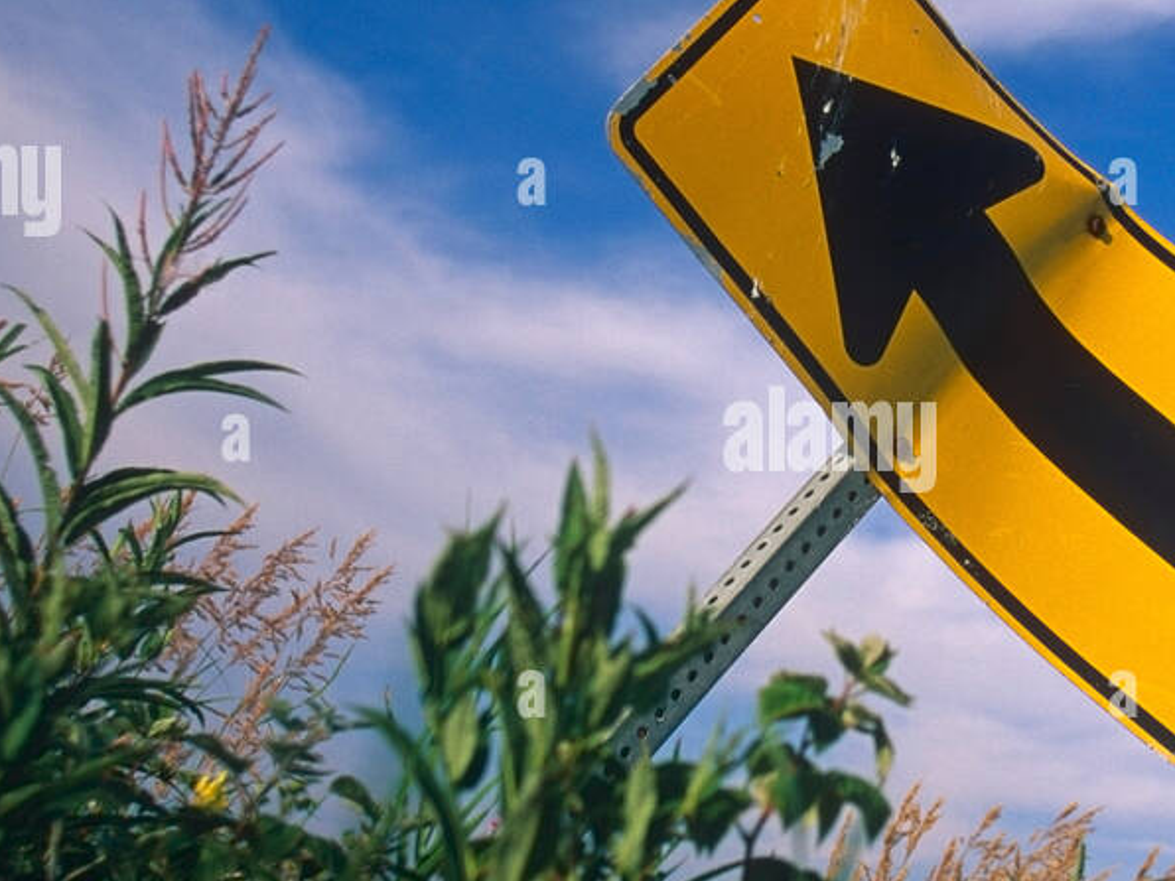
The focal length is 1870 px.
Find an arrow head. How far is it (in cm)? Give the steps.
Location: (898, 194)
Opposite edges: (882, 357), (901, 95)
Size in the image = √((901 - 882)² + (357 - 95)²) = 263 px
True size ≈ 36.6 cm
Depth = focal length × true size / size in the image = 1870 × 36.6 / 263 = 260.2 cm
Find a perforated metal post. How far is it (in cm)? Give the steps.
Location: (758, 590)
Opposite edges: (623, 763), (854, 468)
Size in the image = √((854 - 623)² + (763 - 468)²) = 375 px
True size ≈ 45.4 cm
Depth = focal length × true size / size in the image = 1870 × 45.4 / 375 = 226.4 cm
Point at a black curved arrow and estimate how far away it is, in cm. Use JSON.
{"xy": [1008, 326], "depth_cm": 264.2}
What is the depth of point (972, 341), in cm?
259.9
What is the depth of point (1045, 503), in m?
2.566
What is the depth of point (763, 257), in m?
2.490
